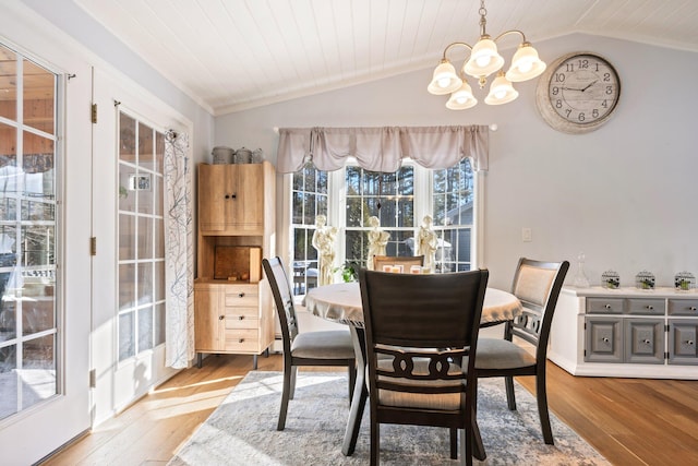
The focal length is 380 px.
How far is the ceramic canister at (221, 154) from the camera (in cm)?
338.5
